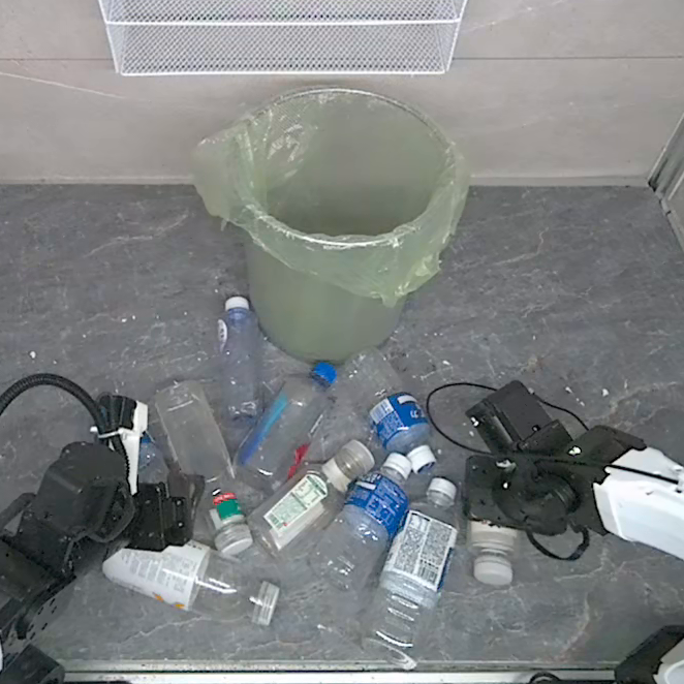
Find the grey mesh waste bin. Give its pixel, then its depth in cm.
(317, 316), 97.1 cm
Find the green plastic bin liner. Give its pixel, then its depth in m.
(341, 179), 1.015 m
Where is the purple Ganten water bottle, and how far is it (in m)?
(240, 341), 1.028 m
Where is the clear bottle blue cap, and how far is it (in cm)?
(290, 411), 95.7 cm
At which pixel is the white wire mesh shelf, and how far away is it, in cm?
(276, 16), 95.3 cm
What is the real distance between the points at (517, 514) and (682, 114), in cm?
73.7
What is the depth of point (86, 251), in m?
1.15
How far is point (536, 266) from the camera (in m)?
1.13
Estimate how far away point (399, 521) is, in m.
0.83
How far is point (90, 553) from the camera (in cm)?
65.0
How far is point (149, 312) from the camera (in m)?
1.08
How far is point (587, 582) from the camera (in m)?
0.84
